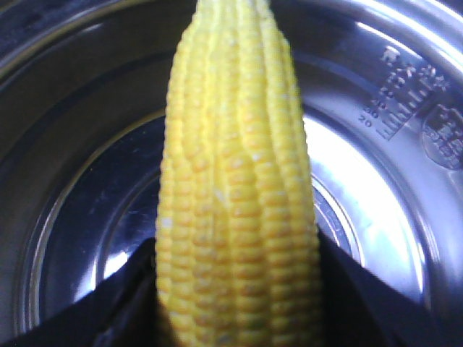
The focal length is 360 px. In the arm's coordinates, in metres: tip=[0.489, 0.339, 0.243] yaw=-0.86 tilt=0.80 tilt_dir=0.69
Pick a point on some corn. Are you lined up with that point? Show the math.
Corn: at (235, 195)
Where the gripper would land if lowered straight down: (238, 262)
Gap right in the picture ≈ -0.001 m
Gap up in the picture ≈ 0.009 m
Picture right, in the arm's axes = (cos(yaw), sin(yaw)) = (cos(-0.86), sin(-0.86)) = (0.652, -0.758)
Picture up, in the arm's axes = (-sin(yaw), cos(yaw)) = (0.758, 0.652)
Move = gap right × picture right + gap up × picture up = -0.001 × (0.652, -0.758) + 0.009 × (0.758, 0.652) = (0.006, 0.007) m
Target = tip + move = (0.489, 0.339) + (0.006, 0.007) = (0.495, 0.346) m
Length of the move = √(0.006² + 0.007²) = 0.009 m
Lined up (within 0.02 m)? 0.009 < 0.02, so yes
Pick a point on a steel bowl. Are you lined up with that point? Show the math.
Steel bowl: at (383, 188)
Where the gripper would land if lowered straight down: (238, 262)
Gap right in the picture ≈ 0.071 m
Gap up in the picture ≈ 0.041 m
Picture right, in the arm's axes = (cos(yaw), sin(yaw)) = (cos(-0.86), sin(-0.86)) = (0.652, -0.758)
Picture up, in the arm's axes = (-sin(yaw), cos(yaw)) = (0.758, 0.652)
Move = gap right × picture right + gap up × picture up = 0.071 × (0.652, -0.758) + 0.041 × (0.758, 0.652) = (0.077, -0.027) m
Target = tip + move = (0.489, 0.339) + (0.077, -0.027) = (0.566, 0.312) m
Length of the move = √(0.077² + (-0.027)²) = 0.082 m
Lined up (within 0.02 m)? 0.082 ≥ 0.02, so no
